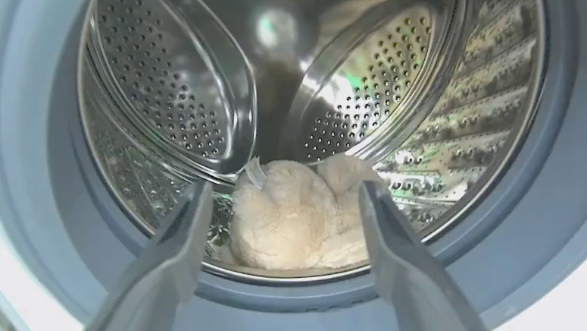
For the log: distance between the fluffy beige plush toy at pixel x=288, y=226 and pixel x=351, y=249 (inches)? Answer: 2.5 in
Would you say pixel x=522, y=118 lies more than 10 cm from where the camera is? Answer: yes
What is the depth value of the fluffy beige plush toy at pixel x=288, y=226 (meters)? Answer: 0.353 m
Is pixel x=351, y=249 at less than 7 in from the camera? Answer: no
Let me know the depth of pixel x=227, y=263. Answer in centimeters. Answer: 32.6 cm
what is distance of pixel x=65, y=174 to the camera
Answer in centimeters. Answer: 17.7 cm
